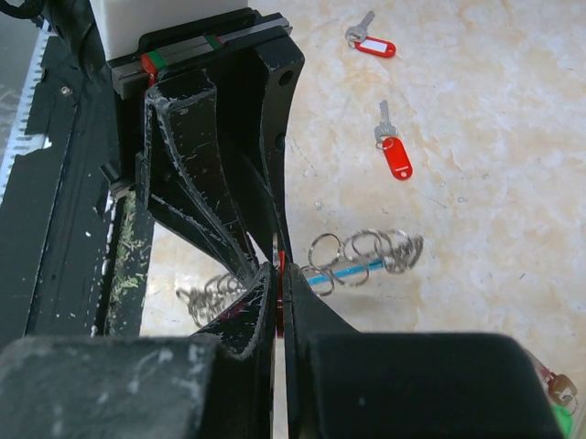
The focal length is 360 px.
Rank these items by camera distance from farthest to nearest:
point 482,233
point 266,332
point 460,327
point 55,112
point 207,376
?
point 55,112 > point 482,233 > point 460,327 > point 266,332 > point 207,376

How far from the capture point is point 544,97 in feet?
1.297

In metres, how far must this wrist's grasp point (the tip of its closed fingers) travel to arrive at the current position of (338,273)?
0.201

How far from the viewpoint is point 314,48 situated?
41.7cm

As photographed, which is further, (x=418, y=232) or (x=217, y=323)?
(x=418, y=232)

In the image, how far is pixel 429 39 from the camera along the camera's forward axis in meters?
0.419

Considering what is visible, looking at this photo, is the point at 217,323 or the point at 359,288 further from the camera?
the point at 359,288

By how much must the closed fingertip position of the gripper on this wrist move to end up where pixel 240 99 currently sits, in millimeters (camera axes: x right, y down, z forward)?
(-19, -72, 2)

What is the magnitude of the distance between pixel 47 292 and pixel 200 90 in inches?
12.40

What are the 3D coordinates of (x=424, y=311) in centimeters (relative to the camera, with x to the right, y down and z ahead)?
(12.2, 8.2, 33.1)

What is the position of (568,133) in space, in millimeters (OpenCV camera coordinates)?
(297, -95, 382)

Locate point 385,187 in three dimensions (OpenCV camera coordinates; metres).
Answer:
(0.094, -0.035, 0.366)

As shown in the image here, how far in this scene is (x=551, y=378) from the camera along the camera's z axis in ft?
1.027

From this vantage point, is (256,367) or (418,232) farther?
(418,232)

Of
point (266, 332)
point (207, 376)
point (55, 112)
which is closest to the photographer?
point (207, 376)

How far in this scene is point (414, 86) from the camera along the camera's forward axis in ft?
1.314

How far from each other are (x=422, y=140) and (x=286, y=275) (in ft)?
1.016

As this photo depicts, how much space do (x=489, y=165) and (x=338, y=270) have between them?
196mm

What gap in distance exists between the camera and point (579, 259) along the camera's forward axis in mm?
343

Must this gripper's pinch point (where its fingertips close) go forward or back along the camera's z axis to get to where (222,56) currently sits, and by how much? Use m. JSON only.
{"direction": "back", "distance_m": 0.023}

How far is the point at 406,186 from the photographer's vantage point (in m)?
0.367

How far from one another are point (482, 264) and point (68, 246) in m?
0.402

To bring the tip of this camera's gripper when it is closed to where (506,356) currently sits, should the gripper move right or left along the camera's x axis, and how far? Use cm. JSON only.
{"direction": "right", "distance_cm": 2.4}

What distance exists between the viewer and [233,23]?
13.4cm

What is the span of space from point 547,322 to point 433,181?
16.7cm

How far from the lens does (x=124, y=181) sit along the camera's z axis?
0.182 meters

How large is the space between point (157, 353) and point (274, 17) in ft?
0.508
